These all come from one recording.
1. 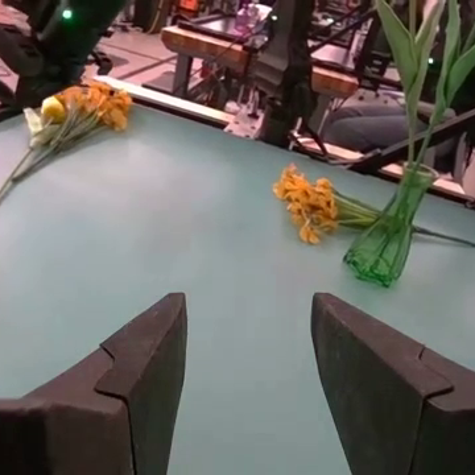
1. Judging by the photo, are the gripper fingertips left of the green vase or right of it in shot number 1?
left
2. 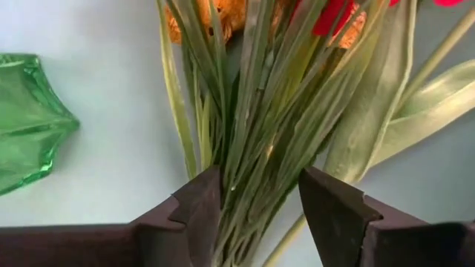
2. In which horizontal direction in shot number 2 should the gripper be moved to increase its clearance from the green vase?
right
